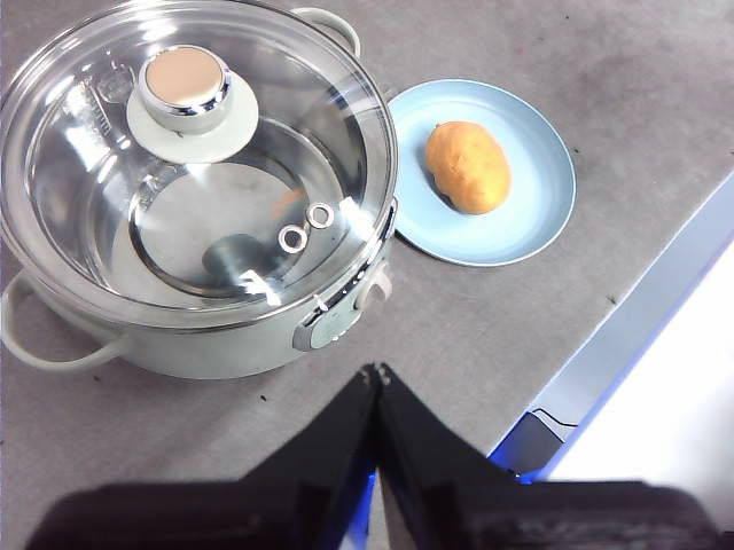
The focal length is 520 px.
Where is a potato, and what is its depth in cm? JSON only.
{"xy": [465, 159], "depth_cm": 44.3}
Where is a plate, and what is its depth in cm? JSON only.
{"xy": [502, 235], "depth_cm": 47.8}
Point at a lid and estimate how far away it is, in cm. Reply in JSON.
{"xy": [200, 159], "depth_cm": 28.8}
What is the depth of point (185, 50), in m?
0.280
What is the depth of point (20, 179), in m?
0.306
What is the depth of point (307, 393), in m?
0.410
